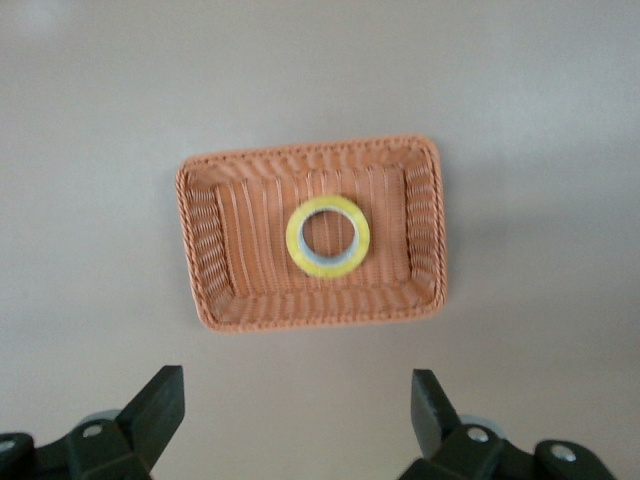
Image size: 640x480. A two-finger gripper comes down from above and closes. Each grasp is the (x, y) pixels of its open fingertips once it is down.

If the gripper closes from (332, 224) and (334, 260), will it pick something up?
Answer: No

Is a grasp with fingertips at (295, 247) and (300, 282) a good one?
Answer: No

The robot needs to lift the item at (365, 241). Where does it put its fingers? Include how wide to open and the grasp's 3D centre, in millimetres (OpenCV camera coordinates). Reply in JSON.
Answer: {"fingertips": [[281, 231], [310, 232]], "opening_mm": 42, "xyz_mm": [-39, -18, 559]}

